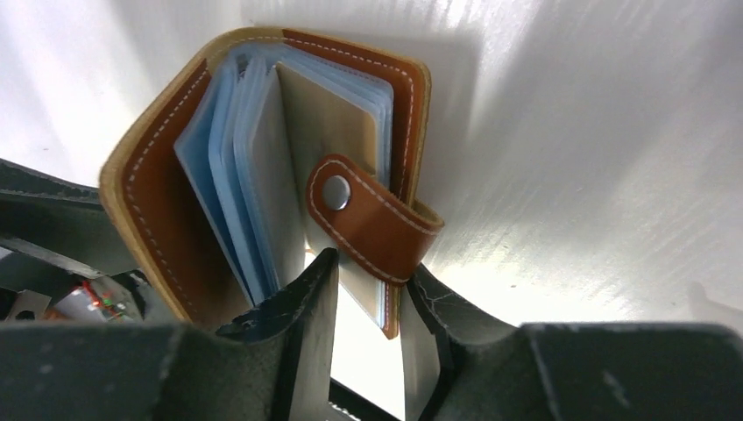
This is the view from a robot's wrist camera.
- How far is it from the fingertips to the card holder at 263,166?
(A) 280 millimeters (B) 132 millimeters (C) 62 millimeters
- (C) 62 millimeters
